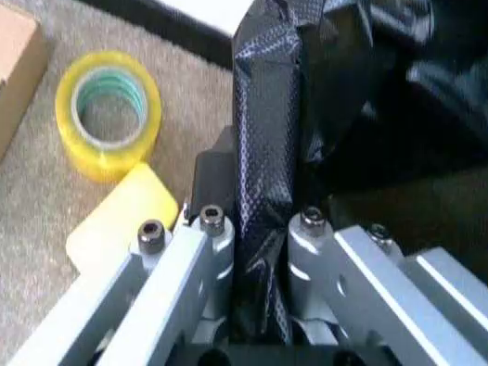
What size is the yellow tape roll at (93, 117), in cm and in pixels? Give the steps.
Physical size ≈ 11.7 cm
Opposite edges: (57, 117), (160, 117)
Size in the image = 160 − 57 = 103 px
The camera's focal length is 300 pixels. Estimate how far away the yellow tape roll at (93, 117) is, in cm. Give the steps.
Distance = focal length × physical size / size in the image = 300 × 11.7 / 103 = 34.1 cm
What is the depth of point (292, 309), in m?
0.094
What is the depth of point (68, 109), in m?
0.342
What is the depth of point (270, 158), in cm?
10.0
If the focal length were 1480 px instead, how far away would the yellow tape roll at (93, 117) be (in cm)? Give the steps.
Distance = focal length × physical size / size in the image = 1480 × 11.7 / 103 = 168.1 cm
